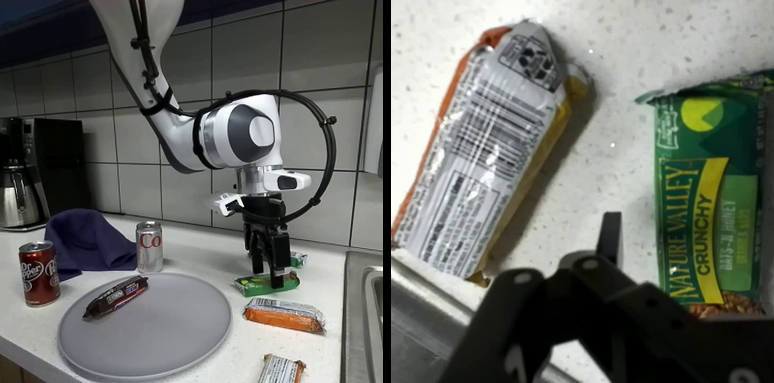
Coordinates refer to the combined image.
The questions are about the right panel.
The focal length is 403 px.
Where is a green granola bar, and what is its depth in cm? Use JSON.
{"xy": [712, 155], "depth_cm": 14.5}
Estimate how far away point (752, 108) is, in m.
0.14
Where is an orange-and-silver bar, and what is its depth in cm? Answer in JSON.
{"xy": [480, 149], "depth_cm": 14.7}
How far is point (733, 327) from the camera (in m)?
0.09
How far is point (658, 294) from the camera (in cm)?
9.8
